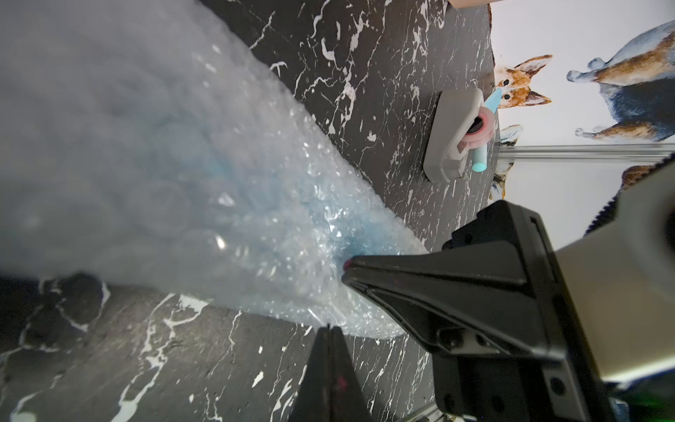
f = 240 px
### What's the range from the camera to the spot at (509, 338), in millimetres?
85 mm

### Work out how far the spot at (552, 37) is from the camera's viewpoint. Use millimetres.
479 mm

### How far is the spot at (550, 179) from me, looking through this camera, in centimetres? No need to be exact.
69 cm

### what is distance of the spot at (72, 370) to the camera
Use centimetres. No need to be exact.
9 cm

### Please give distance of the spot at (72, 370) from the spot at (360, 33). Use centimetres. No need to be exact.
25 cm

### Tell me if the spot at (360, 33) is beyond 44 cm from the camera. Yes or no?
no

